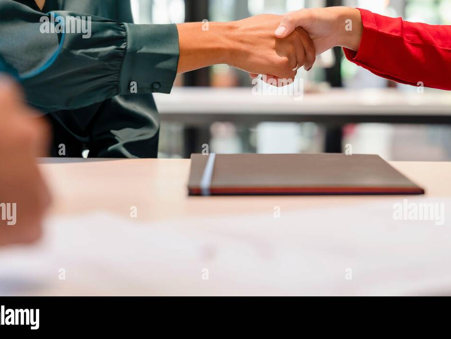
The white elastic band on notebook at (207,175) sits 107 centimetres from the camera.
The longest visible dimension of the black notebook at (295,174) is 28 centimetres.
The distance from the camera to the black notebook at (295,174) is 108 centimetres.
